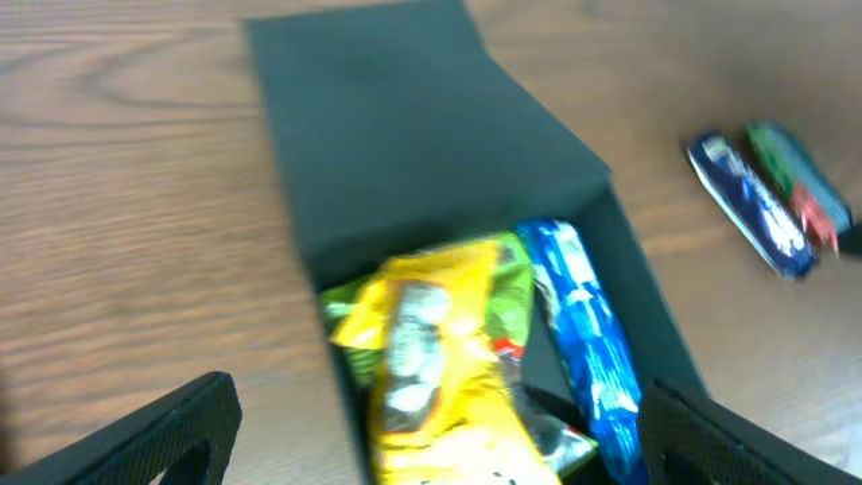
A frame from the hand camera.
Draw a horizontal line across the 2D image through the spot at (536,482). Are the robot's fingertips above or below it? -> In the 2D image, the robot's fingertips are above the spot at (536,482).
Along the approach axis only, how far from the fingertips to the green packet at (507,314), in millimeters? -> That'd be 164 millimeters.
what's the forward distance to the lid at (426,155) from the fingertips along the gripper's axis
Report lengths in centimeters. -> Roughly 21.0 centimeters ahead of the tips.
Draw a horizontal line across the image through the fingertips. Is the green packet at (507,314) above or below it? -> The green packet at (507,314) appears above the fingertips in the image.
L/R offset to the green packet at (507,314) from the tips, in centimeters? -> Roughly 4.7 centimeters right.
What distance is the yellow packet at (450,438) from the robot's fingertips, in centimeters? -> roughly 14.3 centimeters
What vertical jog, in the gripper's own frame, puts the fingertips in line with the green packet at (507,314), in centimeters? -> The gripper should go 9.4 centimeters down.
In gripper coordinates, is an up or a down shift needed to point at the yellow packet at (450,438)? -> It's down.
